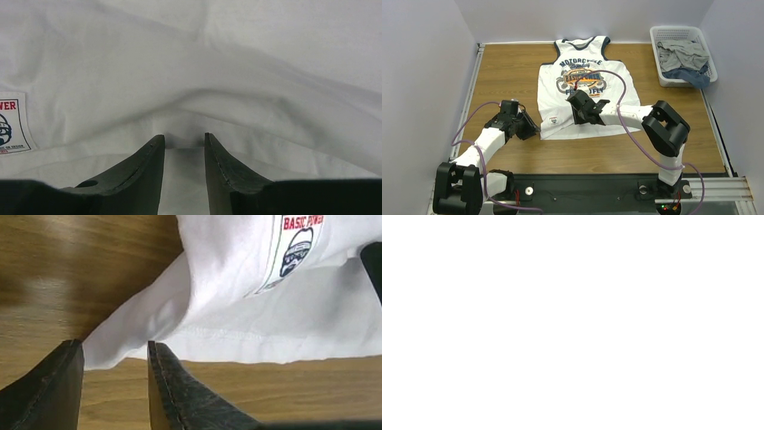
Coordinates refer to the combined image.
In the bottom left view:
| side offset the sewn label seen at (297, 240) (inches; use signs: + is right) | 2.8 |
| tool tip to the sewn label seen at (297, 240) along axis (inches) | 1.8 |
